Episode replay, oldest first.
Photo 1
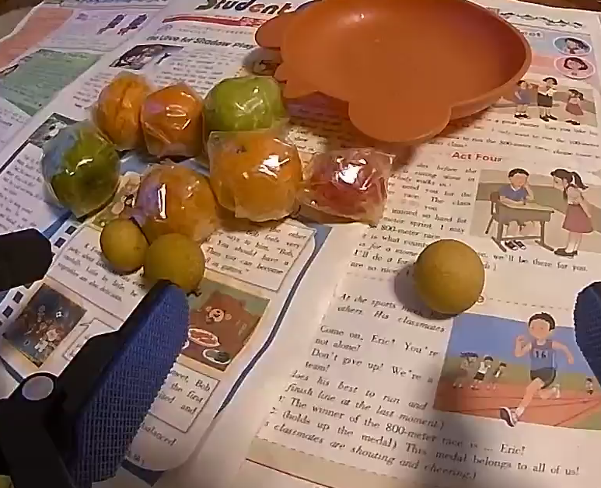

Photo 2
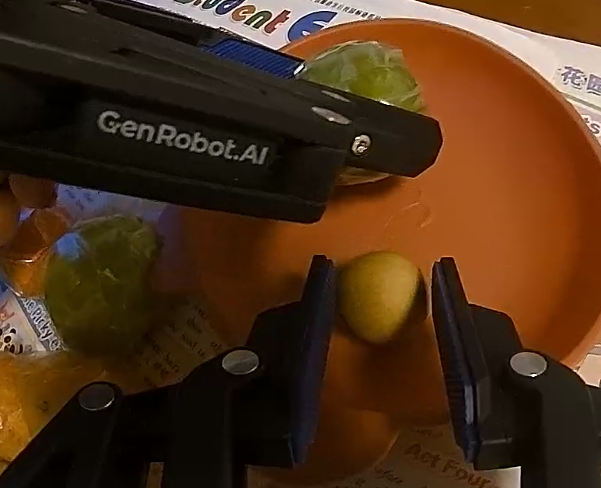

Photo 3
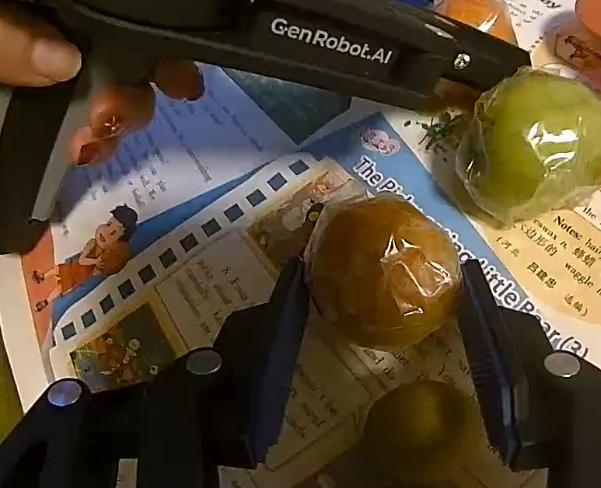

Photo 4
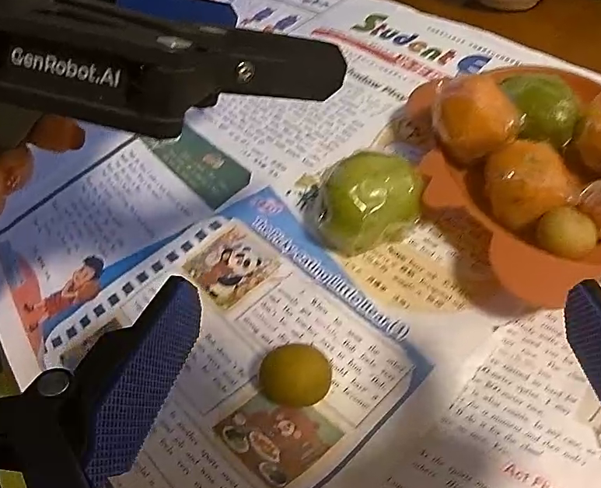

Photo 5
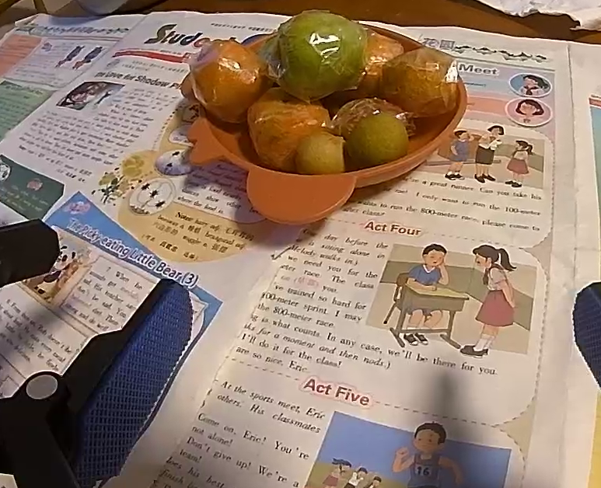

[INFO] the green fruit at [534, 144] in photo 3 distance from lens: 11.0 cm
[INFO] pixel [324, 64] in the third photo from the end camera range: 9.1 cm
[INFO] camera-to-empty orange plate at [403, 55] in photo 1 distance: 27.6 cm
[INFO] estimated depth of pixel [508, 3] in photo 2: 21.5 cm
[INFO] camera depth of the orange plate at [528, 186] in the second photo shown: 14.7 cm
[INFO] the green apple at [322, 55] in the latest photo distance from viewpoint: 20.5 cm
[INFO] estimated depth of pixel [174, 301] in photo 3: 15.5 cm
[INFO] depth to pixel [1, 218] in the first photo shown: 25.7 cm
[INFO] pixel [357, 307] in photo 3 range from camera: 10.7 cm
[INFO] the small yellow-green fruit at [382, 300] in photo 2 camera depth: 11.3 cm
